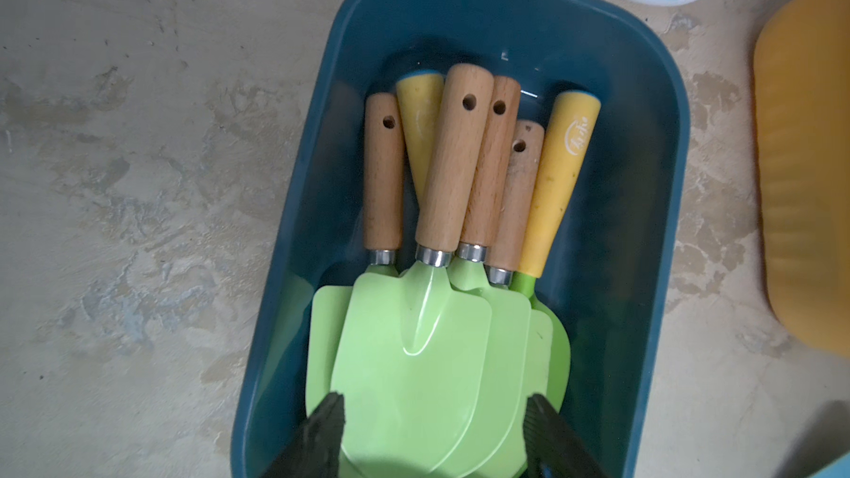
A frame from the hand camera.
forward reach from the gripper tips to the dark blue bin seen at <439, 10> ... 122 millimeters.
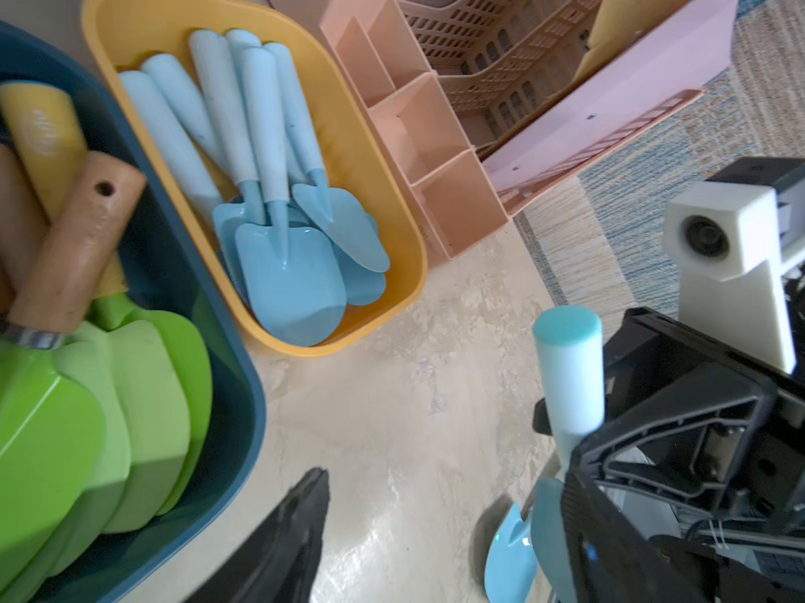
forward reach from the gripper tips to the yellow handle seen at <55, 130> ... 121 millimeters.
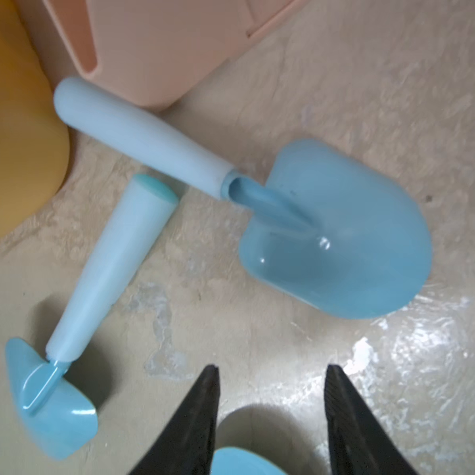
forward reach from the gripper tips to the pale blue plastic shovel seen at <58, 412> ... 33 millimeters.
